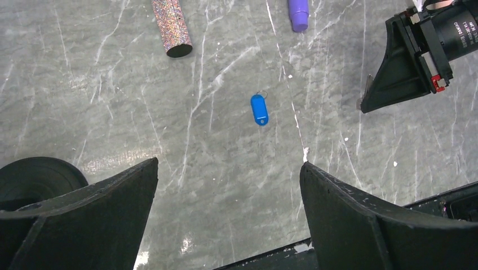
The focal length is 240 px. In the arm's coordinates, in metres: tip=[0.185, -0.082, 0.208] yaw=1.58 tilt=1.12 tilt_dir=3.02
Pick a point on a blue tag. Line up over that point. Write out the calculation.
Blue tag: at (257, 100)
Where the gripper would land: (195, 177)
Error right in the picture ≈ 0.088 m
Error up in the picture ≈ 0.119 m
Picture right, in the arm's axes = (cos(yaw), sin(yaw)) = (cos(1.58), sin(1.58)) = (-0.009, 1.000)
Picture up, in the arm's axes = (-sin(yaw), cos(yaw)) = (-1.000, -0.009)
Move = error right × picture right + error up × picture up = 0.088 × (-0.009, 1.000) + 0.119 × (-1.000, -0.009) = (-0.120, 0.087) m
Goal = tip + move = (0.185, -0.082) + (-0.120, 0.087) = (0.065, 0.005) m
Length of the move = √((-0.120)² + 0.087²) = 0.148 m
Lined up before the move (within 0.02 m)? 0.148 ≥ 0.02, so no
